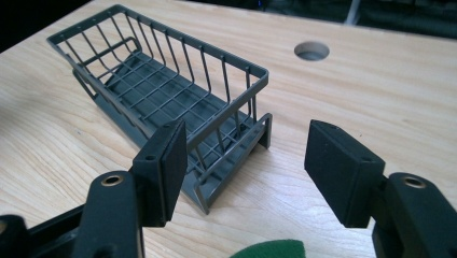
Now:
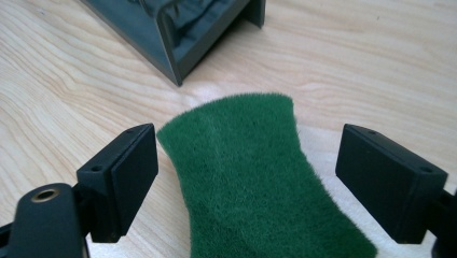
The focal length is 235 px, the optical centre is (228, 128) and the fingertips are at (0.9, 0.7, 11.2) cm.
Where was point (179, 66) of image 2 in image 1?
[207, 202]
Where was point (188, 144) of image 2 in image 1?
out of view
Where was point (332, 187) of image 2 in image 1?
out of view
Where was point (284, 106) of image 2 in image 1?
[297, 253]
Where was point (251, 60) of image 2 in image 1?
[263, 184]
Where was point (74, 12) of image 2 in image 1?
[106, 131]
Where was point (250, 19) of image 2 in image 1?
[260, 142]
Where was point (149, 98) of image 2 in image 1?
[183, 227]
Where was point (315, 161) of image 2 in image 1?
out of view
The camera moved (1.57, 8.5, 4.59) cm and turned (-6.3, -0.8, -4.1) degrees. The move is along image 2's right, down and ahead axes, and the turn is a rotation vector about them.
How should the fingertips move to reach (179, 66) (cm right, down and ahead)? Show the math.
Match in image 1: (207, 202)
Lens distortion: small
Without the rotation = (207, 202) rotated by (6.3, 0.8, 4.1) degrees = (207, 173)
Shift in y = 173 - 66 = 107 px
Pixels from centre = 173 - 128 = 45 px
Depth = (focal length * move down - pixels from centre * move ahead) / shift = (235 * 8.5 - 45 * 4.59) / 107 = (1997.5 - 206.55) / 107 = 1790.95 / 107 = 16.7 cm
Right of the camera = (x - centre x) * depth / focal length = (179 - 228) * 16.7 / 235 = -3.5 cm
Down from the camera = (y - centre y) * depth / focal length = (66 - 128) * 16.7 / 235 = -4.4 cm
Offset = (right, down, depth) - fingertips = (-3.5, -4.4, 16.7) - (0.9, 0.7, 11.2) = (-4.4, -5.1, 5.5) cm
If I closed now, would that point be between the fingertips? no
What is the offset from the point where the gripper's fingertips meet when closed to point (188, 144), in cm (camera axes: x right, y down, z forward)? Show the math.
Match in image 1: out of view, so can't triangulate
Estimated depth ≈ 11.8 cm
Right of the camera = (x - centre x) * depth / focal length = (188 - 228) * 11.8 / 235 = -2.0 cm
Down from the camera = (y - centre y) * depth / focal length = (144 - 128) * 11.8 / 235 = 0.8 cm
Offset = (right, down, depth) - fingertips = (-2.0, 0.8, 11.8) - (0.9, 0.7, 11.2) = (-2.9, 0.1, 0.6) cm
If I closed now, would that point be between the fingertips? maybe
